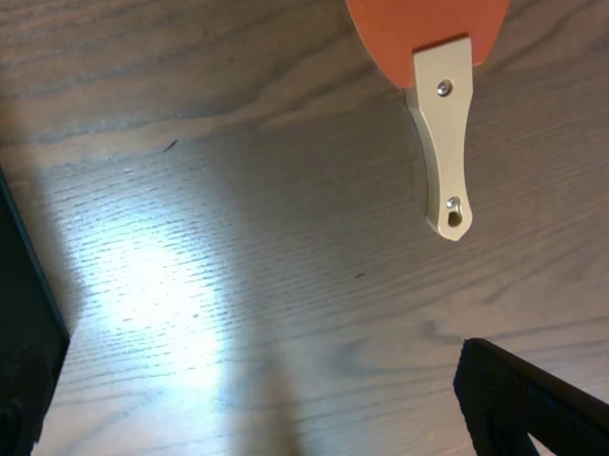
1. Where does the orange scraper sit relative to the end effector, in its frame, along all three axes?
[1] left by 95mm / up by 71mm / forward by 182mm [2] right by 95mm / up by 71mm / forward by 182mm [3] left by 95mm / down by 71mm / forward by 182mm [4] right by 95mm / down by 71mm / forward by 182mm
2
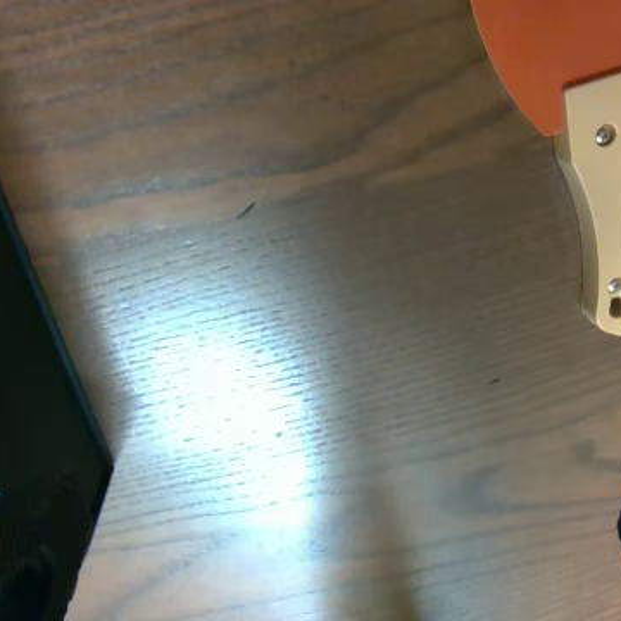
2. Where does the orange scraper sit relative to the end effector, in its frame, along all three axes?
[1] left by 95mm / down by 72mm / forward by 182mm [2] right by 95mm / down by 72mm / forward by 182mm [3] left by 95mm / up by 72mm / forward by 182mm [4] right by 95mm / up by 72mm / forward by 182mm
4
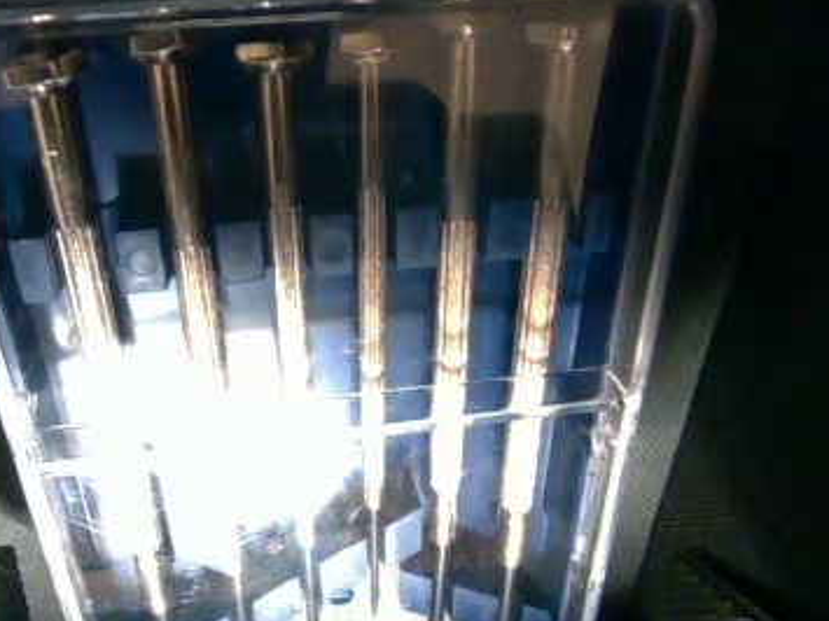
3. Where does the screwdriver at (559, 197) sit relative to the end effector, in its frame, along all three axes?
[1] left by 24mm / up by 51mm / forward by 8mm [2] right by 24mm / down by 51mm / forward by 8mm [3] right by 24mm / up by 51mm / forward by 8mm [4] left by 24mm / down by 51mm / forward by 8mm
3
